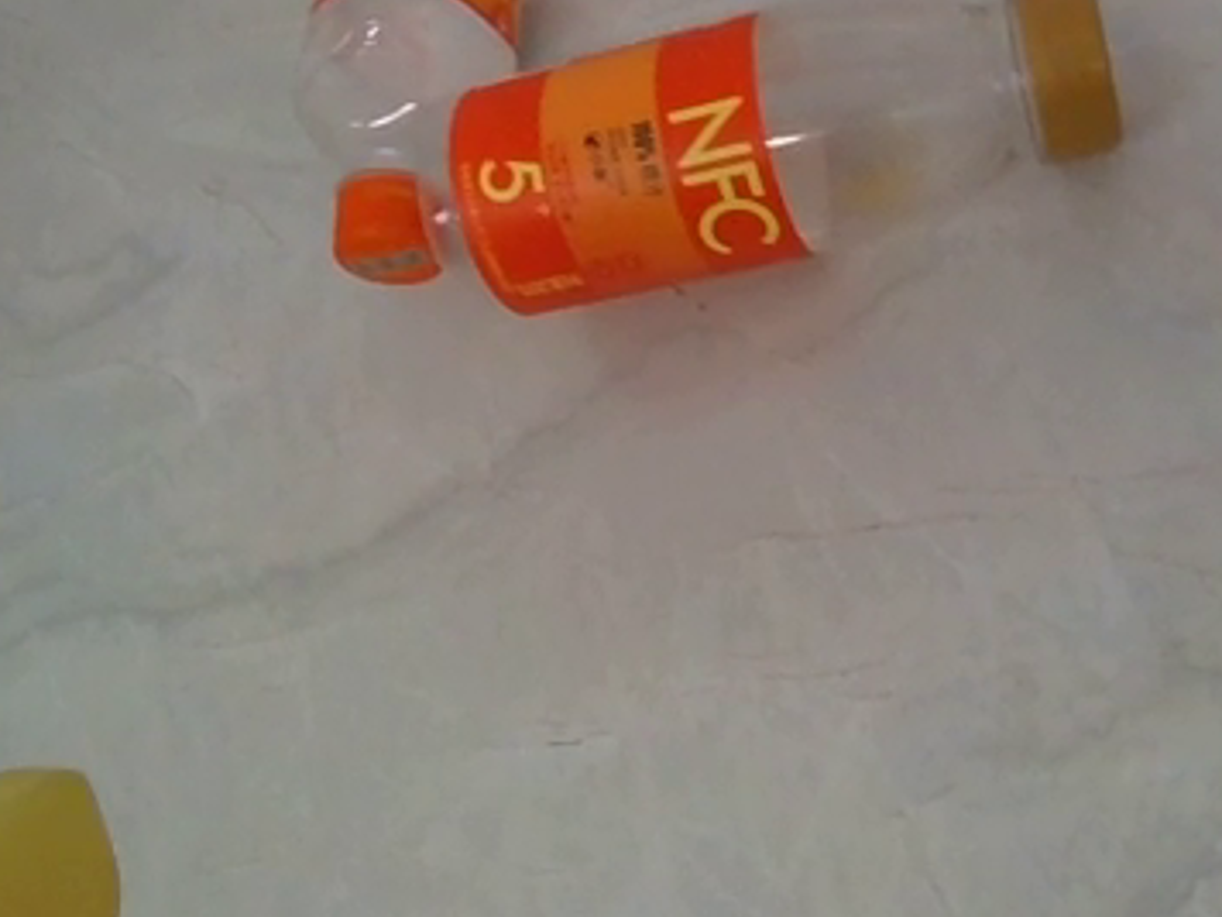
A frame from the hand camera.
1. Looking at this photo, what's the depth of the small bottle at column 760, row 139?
Looks like 11.4 inches.
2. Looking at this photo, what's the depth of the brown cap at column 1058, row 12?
Looks like 11.2 inches.
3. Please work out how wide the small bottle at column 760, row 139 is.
I'd say 2.1 inches.
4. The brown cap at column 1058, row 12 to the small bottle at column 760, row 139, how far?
My estimate is 2.7 inches.
